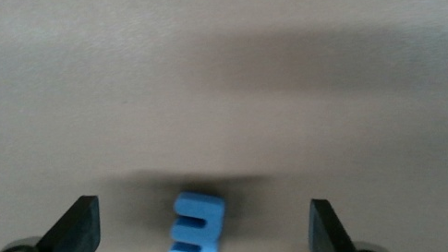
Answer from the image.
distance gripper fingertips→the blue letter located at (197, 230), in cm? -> 2 cm
